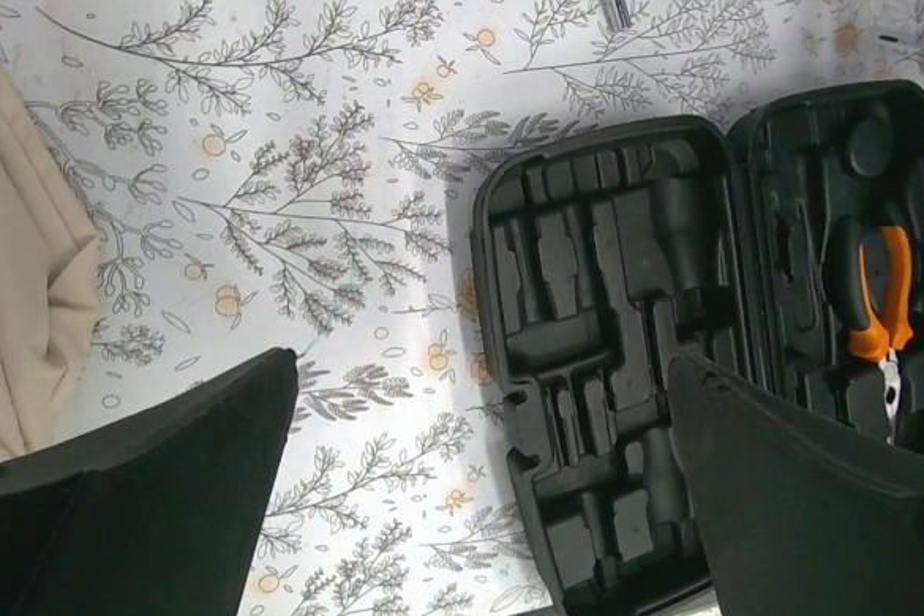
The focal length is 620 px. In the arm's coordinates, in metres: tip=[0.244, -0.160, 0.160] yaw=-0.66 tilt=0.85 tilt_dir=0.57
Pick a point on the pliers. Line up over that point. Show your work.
Pliers: at (899, 296)
Where the gripper would land: (373, 298)
Error right in the picture ≈ 0.315 m
Error up in the picture ≈ -0.008 m
Picture right, in the arm's axes = (cos(yaw), sin(yaw)) = (cos(-0.66), sin(-0.66)) = (0.790, -0.613)
Picture up, in the arm's axes = (-sin(yaw), cos(yaw)) = (0.613, 0.790)
Move = error right · picture right + error up · picture up = 0.315 · (0.790, -0.613) + (-0.008) · (0.613, 0.790) = (0.244, -0.199) m
New position = tip + move = (0.244, -0.160) + (0.244, -0.199) = (0.488, -0.359) m
Length of the move = √(0.244² + (-0.199)²) = 0.315 m
Already lined up (within 0.02 m)? 0.315 ≥ 0.02, so no
